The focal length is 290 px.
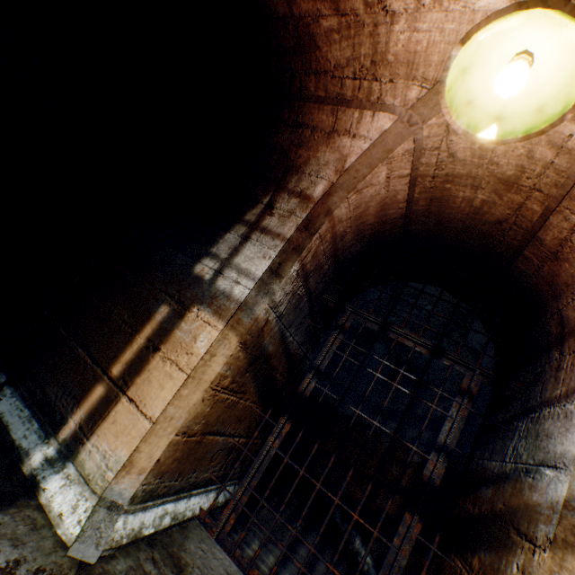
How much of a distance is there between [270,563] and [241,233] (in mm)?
2680

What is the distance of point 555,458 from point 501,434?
0.83 meters

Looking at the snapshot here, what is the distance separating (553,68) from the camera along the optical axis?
3.45ft

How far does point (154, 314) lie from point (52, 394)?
86 cm

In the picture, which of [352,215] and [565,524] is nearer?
[565,524]

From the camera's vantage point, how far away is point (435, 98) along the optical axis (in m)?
1.66

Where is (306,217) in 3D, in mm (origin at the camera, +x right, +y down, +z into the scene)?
(142, -512, 2113)

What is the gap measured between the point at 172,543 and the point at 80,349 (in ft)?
4.76

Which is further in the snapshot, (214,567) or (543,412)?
(214,567)

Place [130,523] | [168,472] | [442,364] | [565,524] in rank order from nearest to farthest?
[565,524] → [130,523] → [168,472] → [442,364]

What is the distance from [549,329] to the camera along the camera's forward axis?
6.46 feet

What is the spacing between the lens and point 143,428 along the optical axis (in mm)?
1708

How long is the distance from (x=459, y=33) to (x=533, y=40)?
0.55m

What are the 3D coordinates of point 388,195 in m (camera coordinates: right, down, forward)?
(0.80, -0.73, 2.28)

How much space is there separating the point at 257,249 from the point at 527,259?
197cm

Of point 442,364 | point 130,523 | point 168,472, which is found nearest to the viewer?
point 130,523

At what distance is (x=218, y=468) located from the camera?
247 cm

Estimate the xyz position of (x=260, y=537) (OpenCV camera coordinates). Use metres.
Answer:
(-0.25, 2.26, 2.59)

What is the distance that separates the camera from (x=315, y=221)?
7.00ft

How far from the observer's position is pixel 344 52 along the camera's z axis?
5.87ft

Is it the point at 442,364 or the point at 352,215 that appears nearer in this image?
the point at 352,215

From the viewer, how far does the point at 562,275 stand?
183 centimetres

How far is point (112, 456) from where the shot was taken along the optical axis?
5.46ft
